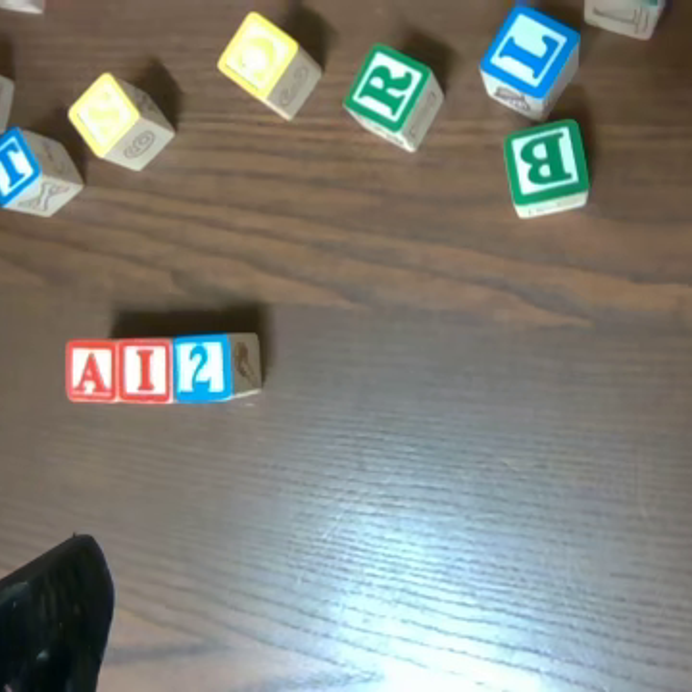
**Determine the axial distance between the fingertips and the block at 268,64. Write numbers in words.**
Twenty-three centimetres.

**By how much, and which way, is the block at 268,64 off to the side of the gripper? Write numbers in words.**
Six centimetres left.

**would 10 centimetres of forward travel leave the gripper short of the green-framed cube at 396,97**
Yes.

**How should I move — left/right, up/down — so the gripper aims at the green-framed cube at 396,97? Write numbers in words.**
Zero centimetres left, six centimetres up.

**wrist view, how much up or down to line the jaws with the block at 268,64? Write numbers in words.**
Seven centimetres up.

